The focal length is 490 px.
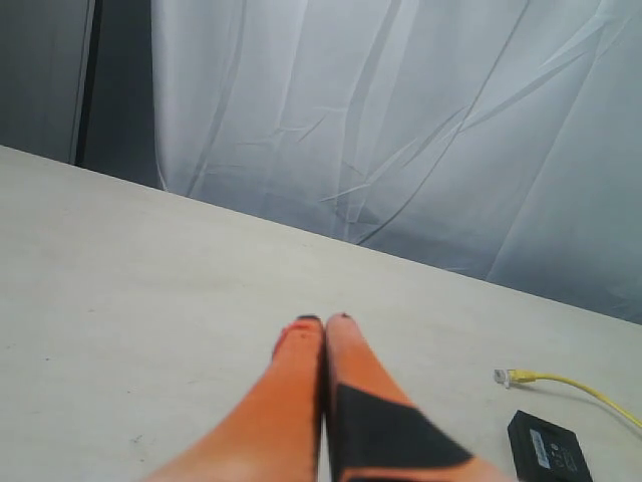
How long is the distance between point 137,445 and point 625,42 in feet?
2.45

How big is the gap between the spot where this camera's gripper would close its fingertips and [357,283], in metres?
0.49

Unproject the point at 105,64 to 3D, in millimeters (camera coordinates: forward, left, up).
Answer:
(872, 375, 269)

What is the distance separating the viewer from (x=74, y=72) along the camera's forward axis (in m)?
0.88

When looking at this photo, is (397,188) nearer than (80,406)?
No

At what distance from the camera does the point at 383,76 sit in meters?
0.70

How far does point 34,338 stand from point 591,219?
77.3 centimetres

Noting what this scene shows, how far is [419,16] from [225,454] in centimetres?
68.3

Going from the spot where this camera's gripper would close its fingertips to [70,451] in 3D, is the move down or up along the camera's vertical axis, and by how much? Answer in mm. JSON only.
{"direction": "down", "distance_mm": 108}

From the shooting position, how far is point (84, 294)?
1.421 ft

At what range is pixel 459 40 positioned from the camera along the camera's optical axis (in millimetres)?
676

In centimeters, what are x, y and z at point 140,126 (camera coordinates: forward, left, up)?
(89.9, 32.5, 16.7)

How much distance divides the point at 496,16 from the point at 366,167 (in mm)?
266

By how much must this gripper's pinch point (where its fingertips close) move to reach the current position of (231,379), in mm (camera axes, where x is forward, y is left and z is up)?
(276, 73, -96)

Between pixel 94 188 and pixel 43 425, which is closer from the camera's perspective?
pixel 43 425

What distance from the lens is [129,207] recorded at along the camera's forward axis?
1.976ft

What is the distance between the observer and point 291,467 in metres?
0.06

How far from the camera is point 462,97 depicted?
2.333 feet

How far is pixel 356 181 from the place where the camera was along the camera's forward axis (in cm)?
76.3

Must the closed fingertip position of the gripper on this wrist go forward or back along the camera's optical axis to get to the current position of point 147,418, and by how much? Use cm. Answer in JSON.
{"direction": "forward", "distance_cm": 22.0}

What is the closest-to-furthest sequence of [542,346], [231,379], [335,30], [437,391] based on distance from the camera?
[231,379]
[437,391]
[542,346]
[335,30]

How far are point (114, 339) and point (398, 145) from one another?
49.0 centimetres

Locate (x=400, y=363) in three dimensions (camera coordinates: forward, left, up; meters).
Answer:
(0.488, -0.079, -0.142)

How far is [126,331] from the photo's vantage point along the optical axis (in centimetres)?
40.8

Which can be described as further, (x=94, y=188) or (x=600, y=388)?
(x=94, y=188)

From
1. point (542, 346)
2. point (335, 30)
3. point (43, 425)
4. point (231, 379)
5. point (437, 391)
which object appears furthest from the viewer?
point (335, 30)

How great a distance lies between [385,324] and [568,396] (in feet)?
0.68
